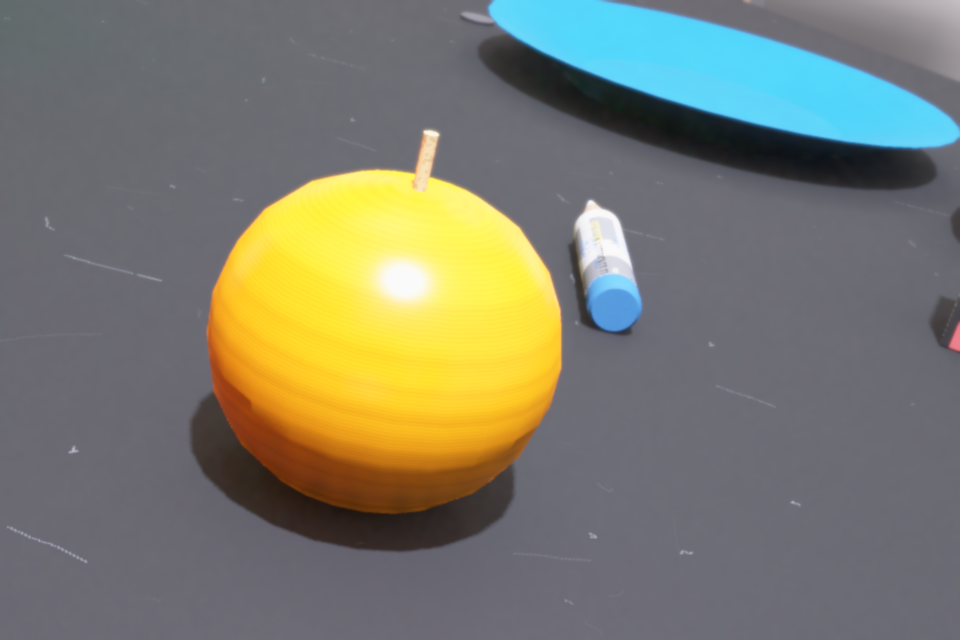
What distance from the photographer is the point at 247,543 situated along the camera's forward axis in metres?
0.217

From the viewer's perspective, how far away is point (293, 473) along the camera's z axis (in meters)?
0.215

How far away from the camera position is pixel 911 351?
1.226 ft

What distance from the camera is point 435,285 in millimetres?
204

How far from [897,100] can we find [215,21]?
33.4 cm

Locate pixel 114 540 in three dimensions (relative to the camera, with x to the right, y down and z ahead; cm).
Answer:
(-6.0, 3.6, 20.9)

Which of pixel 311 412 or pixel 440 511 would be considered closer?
pixel 311 412

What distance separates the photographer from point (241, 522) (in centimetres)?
22.2

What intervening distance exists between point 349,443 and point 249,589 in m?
0.028

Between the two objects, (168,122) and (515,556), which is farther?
(168,122)

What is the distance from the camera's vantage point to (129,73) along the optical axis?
450 mm

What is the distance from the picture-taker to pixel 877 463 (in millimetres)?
300

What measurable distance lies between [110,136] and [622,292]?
0.166 metres

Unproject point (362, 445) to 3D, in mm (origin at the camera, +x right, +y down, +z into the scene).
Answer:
(-19, 20, 205)

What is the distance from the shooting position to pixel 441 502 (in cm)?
22.1

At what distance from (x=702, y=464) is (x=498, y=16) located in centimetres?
35.2

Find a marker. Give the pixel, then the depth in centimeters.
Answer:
(606, 271), 33.8 centimeters
